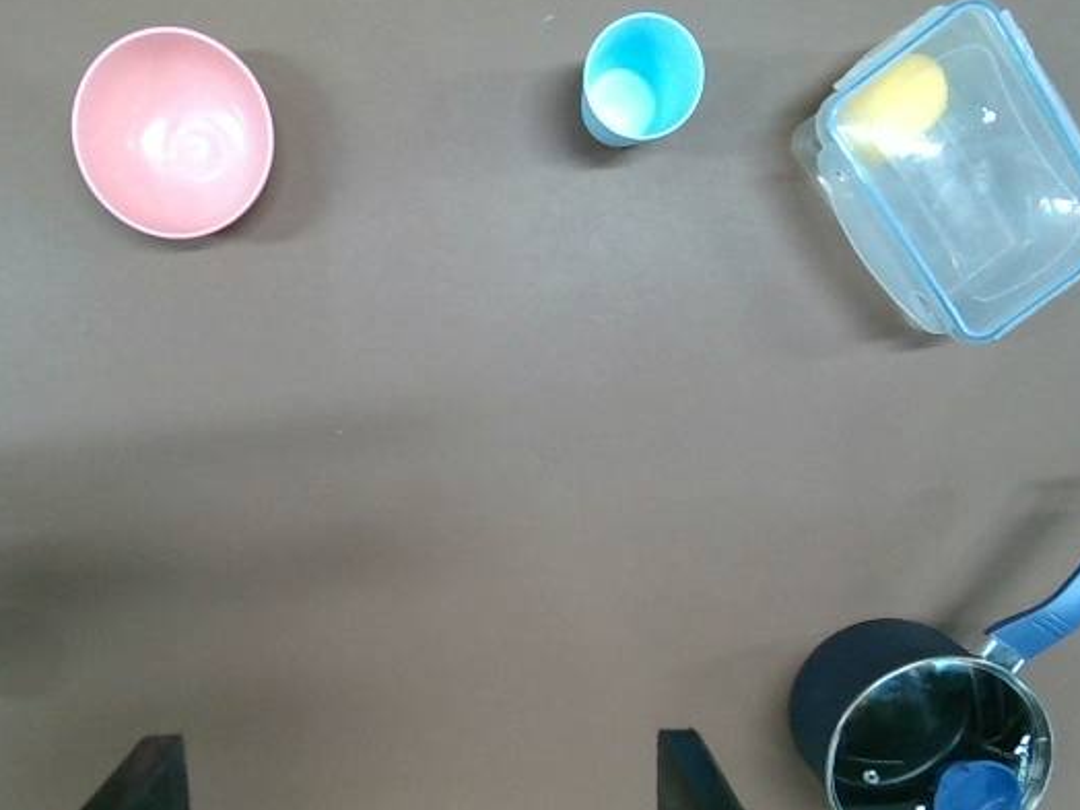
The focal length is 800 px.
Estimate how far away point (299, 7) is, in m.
0.561
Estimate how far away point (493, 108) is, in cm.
57.6
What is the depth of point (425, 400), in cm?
61.4
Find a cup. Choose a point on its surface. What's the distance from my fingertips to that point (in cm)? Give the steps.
Where the fingertips would meet: at (426, 740), depth ≈ 16.4 cm
Cup: at (646, 60), depth ≈ 55.0 cm
Forward = object depth − fingertip depth = 55.0 − 16.4 = 38.6 cm
Right of the fingertips ≈ 12.7 cm
Down from the fingertips ≈ -33.0 cm
Straight-line distance = √(forward² + right² + down²) = √(38.6² + 12.7² + (-33.0)²) = 52.3 cm
